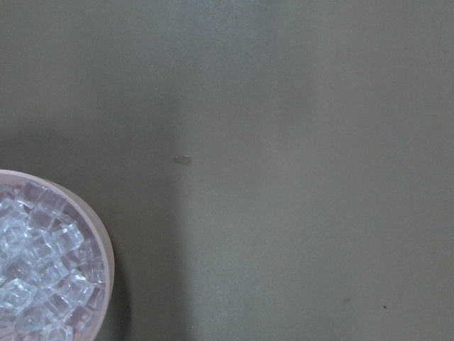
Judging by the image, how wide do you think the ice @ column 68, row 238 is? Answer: roughly 25 millimeters
